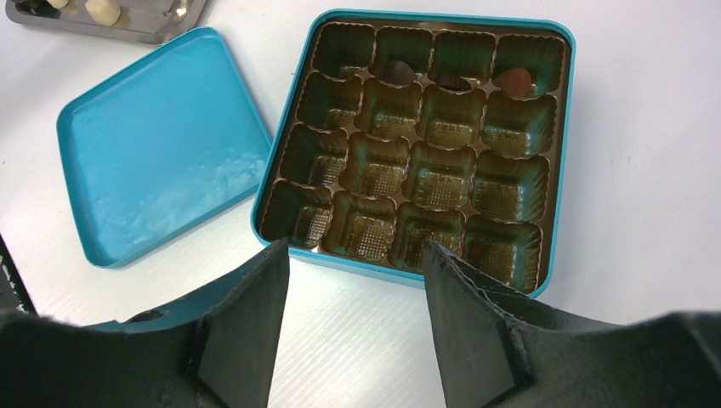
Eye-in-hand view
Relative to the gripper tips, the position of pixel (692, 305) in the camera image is lower.
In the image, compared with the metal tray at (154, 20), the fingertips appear lower.
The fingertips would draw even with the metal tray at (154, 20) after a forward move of 12.3 inches.
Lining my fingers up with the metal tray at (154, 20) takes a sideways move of 8.4 inches left.
